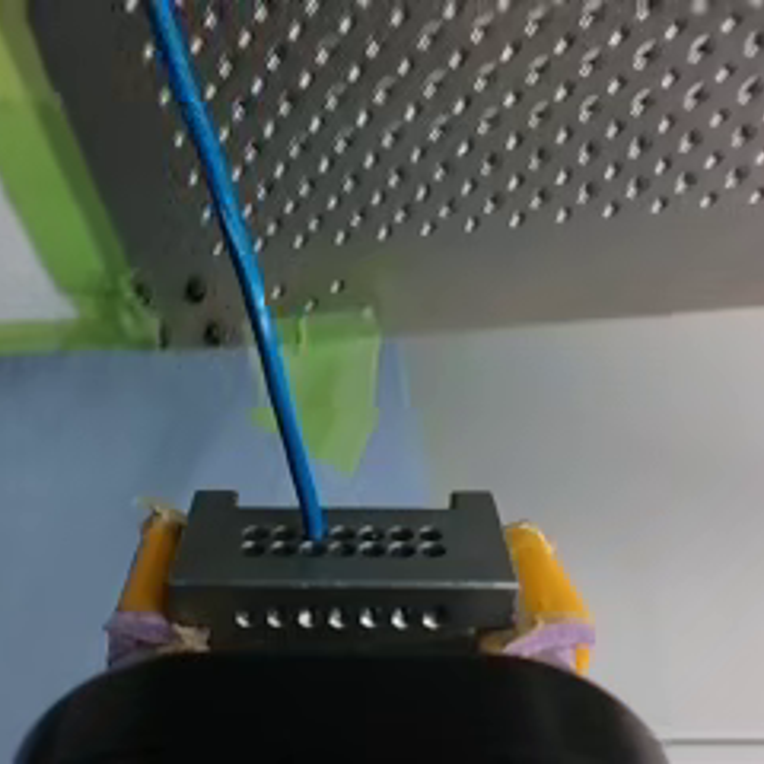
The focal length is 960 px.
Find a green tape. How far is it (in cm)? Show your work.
Pixel: (329, 342)
Edge pixels: (327, 318), (346, 472)
Apparent span = √((346 − 327)² + (472 − 318)²) = 155 px
Real span ≈ 8.1 cm
Distance = focal length × real span / apparent span = 960 × 8.1 / 155 = 50.2 cm
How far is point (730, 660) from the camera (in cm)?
81.5
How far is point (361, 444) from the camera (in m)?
0.514
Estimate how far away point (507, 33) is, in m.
0.367
